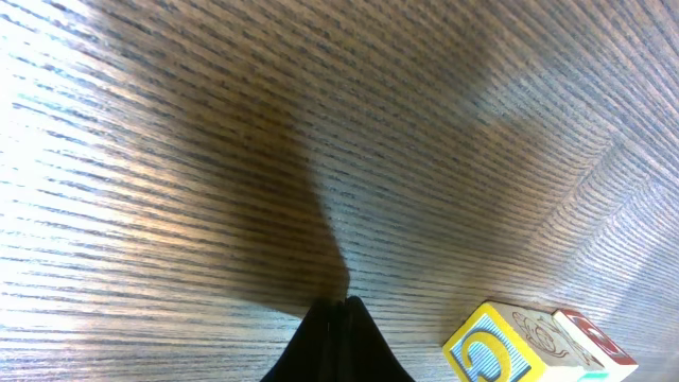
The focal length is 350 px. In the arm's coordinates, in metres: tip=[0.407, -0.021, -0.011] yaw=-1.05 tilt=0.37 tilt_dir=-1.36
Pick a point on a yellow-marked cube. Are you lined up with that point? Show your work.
Yellow-marked cube: at (510, 346)
Where the gripper would land: (332, 302)
Offset right in the image ≈ 0.058 m
Offset up in the image ≈ -0.026 m
Image right, in the arm's axes = (cos(yaw), sin(yaw)) = (cos(-1.05), sin(-1.05)) = (0.498, -0.867)
Image up, in the arm's axes = (-sin(yaw), cos(yaw)) = (0.867, 0.498)
Move = offset right × image right + offset up × image up = 0.058 × (0.498, -0.867) + (-0.026) × (0.867, 0.498) = (0.006, -0.063) m
New position = tip + move = (0.407, -0.021) + (0.006, -0.063) = (0.413, -0.084) m
Distance to move = √(0.006² + (-0.063)²) = 0.063 m
Lined up (within 0.02 m)? 0.063 ≥ 0.02, so no
